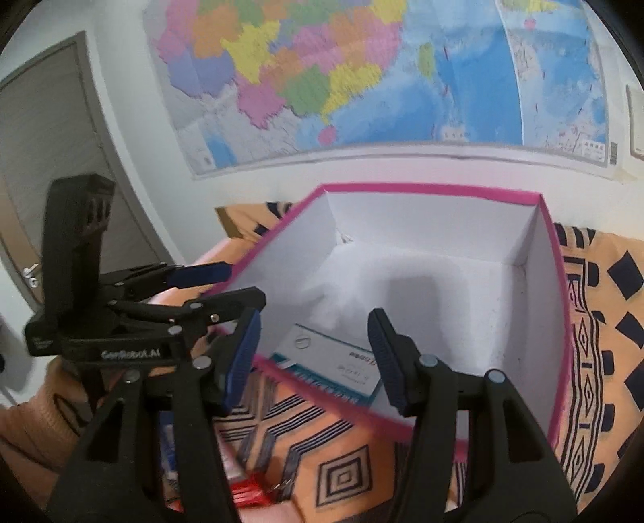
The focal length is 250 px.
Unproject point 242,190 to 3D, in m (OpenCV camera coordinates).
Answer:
(-0.169, -0.149, 0.566)

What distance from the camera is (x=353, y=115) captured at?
0.981 ft

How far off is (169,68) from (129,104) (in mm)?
481

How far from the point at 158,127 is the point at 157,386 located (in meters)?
0.88

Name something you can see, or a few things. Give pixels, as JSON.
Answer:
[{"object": "red packet", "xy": [249, 489]}]

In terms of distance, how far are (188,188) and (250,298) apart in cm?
74.6

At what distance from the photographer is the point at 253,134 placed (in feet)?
1.42

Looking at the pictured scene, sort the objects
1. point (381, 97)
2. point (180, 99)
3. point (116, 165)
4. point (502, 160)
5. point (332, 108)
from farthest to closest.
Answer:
1. point (116, 165)
2. point (180, 99)
3. point (332, 108)
4. point (381, 97)
5. point (502, 160)

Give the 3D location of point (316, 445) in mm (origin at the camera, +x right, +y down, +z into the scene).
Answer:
(4, 173, 172)

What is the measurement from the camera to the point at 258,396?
0.758 ft

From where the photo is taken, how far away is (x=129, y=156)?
1013 mm

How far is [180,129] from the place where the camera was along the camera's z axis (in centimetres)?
56.5

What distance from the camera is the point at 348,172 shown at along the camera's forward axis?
0.37 m

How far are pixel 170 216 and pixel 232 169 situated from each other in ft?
2.40

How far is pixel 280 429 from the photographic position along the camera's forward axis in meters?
0.19

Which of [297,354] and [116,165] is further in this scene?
[116,165]

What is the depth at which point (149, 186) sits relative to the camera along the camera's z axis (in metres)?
1.04

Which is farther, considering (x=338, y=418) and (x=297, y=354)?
(x=297, y=354)
